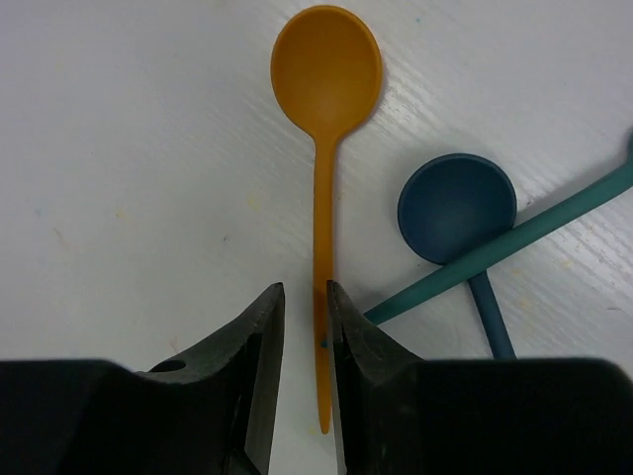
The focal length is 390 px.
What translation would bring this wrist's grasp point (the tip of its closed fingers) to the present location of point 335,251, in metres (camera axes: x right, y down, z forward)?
(0.012, -0.014, 0.015)

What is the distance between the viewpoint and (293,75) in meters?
0.145

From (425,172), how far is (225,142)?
85 millimetres

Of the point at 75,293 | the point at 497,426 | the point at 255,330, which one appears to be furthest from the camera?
the point at 75,293

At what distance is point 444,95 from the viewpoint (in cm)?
14.3

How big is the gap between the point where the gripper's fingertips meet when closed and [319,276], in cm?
1.6

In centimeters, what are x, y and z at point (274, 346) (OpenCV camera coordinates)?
(-1.5, 3.6, 13.2)

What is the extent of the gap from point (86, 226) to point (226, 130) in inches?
3.53

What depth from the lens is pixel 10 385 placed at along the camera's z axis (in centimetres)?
3.3

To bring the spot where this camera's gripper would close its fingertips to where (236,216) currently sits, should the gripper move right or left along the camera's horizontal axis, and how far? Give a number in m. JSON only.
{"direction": "left", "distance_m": 0.031}

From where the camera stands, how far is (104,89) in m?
0.175

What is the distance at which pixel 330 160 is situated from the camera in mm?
152

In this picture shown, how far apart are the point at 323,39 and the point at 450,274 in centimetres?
9.7

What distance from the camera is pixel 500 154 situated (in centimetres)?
14.2

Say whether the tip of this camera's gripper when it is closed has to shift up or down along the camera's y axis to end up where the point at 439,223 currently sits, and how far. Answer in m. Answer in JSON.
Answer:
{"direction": "up", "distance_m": 0.025}

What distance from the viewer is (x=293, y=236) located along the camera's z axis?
167 millimetres

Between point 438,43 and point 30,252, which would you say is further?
point 30,252

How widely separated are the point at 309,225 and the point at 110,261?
10.4 cm

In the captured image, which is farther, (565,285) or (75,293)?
(75,293)

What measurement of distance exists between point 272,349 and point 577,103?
13.4cm

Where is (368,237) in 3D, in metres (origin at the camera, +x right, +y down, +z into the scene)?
(0.020, -0.001, 0.159)

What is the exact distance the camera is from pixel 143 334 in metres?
0.196

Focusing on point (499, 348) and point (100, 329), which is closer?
point (499, 348)

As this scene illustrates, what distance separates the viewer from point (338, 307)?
115 mm

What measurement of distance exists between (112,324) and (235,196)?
0.098 m

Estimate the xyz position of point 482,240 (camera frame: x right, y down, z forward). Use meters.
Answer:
(0.060, 0.000, 0.142)

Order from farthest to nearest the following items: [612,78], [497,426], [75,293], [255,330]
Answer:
[75,293] → [612,78] → [255,330] → [497,426]
